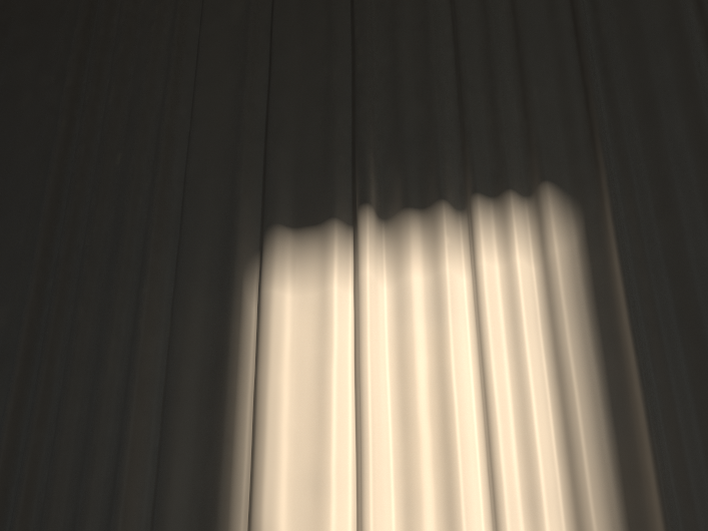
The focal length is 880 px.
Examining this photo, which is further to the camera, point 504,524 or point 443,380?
point 443,380

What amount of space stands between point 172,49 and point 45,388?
2553mm

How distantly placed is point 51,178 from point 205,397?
2.07m

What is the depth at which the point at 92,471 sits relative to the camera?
4.74 metres

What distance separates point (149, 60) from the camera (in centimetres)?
637

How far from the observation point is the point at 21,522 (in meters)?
4.69

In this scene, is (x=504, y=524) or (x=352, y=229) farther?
(x=352, y=229)

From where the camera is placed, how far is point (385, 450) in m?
4.39

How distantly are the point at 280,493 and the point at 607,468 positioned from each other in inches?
63.9

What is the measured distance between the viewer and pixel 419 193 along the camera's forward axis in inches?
204

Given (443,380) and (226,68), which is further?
(226,68)

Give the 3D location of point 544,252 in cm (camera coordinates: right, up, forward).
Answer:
(102, 6, 473)

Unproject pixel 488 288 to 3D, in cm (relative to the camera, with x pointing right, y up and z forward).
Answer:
(71, -12, 469)

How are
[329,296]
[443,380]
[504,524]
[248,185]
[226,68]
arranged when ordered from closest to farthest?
[504,524], [443,380], [329,296], [248,185], [226,68]

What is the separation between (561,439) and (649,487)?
48 centimetres

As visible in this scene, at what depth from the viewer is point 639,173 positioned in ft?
15.9

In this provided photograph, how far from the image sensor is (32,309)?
17.9 ft

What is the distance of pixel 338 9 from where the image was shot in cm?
613

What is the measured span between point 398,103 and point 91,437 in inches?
106

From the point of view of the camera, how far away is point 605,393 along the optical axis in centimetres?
425

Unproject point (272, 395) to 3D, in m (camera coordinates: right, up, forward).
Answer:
(-0.43, -0.69, 4.68)

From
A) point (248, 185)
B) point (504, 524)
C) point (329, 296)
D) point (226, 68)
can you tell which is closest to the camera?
point (504, 524)

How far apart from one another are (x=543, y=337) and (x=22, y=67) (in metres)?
4.44
